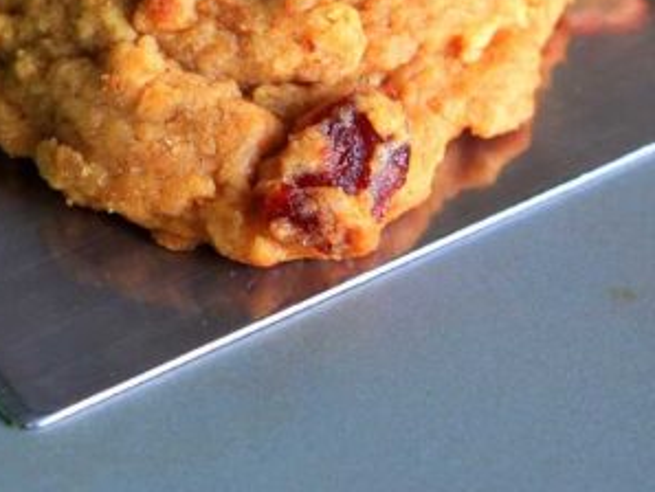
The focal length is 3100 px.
camera-to-dried cranberry piece located at [341, 172] distance ... 11.5 inches.
the dried cranberry piece located at [341, 172] span across ... 0.5 inches.
depth reading for the cookie located at [245, 25] ... 11.8 inches.
